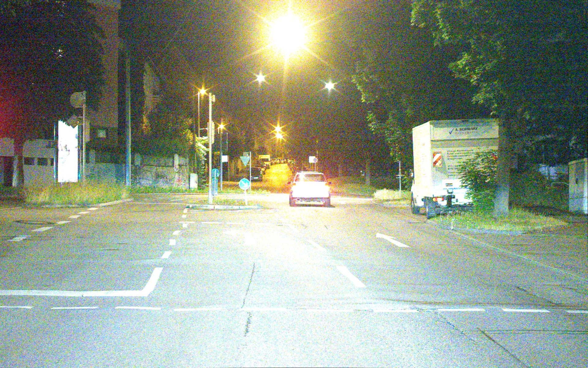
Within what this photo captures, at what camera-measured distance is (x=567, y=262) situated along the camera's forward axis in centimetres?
1763

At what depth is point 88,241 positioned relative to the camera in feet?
69.2

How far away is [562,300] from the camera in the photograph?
42.6 ft

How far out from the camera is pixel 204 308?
1179cm

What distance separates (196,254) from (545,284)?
21.3ft

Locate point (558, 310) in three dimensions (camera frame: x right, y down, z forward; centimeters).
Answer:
(299, 145, 1177)

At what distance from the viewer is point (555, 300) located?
13000 mm

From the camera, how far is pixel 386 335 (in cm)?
982

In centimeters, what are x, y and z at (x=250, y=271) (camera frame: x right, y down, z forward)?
(-62, 136, 1574)

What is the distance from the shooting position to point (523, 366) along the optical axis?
27.3 ft

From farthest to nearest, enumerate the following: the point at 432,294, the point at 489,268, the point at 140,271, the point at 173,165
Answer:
1. the point at 173,165
2. the point at 489,268
3. the point at 140,271
4. the point at 432,294

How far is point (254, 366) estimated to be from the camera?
327 inches

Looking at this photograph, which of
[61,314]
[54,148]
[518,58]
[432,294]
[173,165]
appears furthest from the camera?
[173,165]

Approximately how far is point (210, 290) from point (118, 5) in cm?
6191

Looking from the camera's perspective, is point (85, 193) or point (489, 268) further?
point (85, 193)

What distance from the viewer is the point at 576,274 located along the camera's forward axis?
15.8 metres

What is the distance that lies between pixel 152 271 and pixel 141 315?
15.2 ft

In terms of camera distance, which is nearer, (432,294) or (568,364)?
(568,364)

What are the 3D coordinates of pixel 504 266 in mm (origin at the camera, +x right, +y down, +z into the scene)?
(3526, 1409, 17407)

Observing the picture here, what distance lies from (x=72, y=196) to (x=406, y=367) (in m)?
30.9

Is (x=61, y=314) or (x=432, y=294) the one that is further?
(x=432, y=294)

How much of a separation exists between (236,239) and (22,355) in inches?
556

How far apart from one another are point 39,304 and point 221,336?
9.97ft
